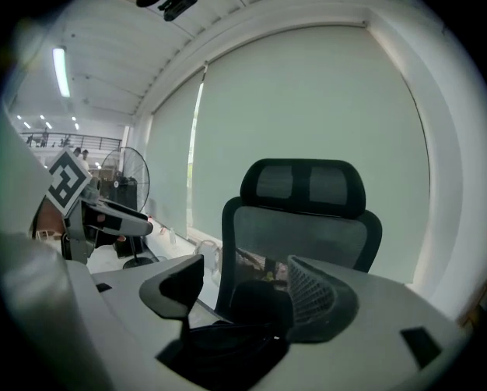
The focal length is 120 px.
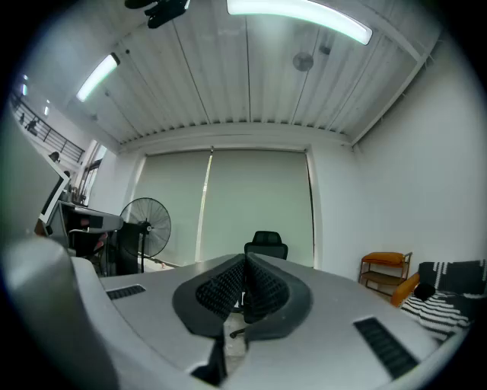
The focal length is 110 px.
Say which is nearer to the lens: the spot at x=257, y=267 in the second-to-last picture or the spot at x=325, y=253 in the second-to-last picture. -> Between the spot at x=325, y=253 in the second-to-last picture and the spot at x=257, y=267 in the second-to-last picture, the nearer to the camera turns out to be the spot at x=325, y=253 in the second-to-last picture.
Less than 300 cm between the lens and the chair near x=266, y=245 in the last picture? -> Yes.
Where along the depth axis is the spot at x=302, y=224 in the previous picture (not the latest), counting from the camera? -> The spot at x=302, y=224 in the previous picture (not the latest) has a depth from the camera of 35.5 cm.
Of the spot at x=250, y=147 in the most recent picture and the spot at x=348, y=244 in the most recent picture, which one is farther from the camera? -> Depth comparison of the spot at x=348, y=244 in the most recent picture and the spot at x=250, y=147 in the most recent picture: the farther is the spot at x=250, y=147 in the most recent picture.
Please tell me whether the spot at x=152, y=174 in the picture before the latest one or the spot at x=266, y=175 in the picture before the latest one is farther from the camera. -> Between the spot at x=152, y=174 in the picture before the latest one and the spot at x=266, y=175 in the picture before the latest one, the one lying at greater depth is the spot at x=152, y=174 in the picture before the latest one.
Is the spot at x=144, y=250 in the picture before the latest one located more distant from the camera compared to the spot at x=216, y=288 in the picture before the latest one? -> Yes.
